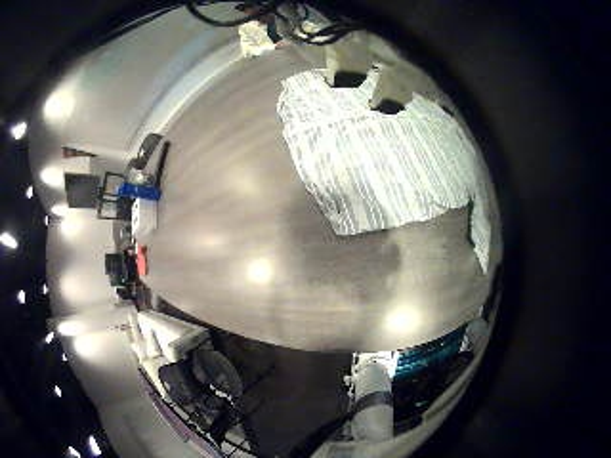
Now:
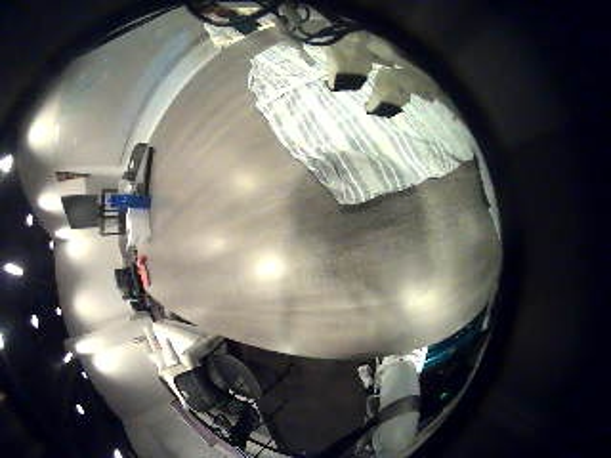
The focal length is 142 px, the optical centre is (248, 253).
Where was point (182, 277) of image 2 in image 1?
[186, 272]
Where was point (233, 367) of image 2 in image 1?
[217, 363]
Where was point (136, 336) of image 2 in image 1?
[120, 324]
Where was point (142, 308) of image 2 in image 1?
[128, 296]
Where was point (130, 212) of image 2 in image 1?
[139, 202]
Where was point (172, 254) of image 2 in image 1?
[178, 250]
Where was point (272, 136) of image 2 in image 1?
[291, 166]
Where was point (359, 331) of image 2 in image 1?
[339, 331]
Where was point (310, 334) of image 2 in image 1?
[299, 331]
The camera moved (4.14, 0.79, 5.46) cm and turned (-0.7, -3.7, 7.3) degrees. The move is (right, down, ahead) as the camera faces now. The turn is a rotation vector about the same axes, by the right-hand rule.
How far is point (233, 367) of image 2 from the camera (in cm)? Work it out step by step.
Match in image 1: (217, 363)
Lens distortion: too large to triangulate
Depth by eye ~ 89.0 cm
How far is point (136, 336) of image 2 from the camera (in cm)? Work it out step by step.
Match in image 1: (120, 324)
Lens distortion: too large to triangulate
Depth by eye ~ 303.0 cm
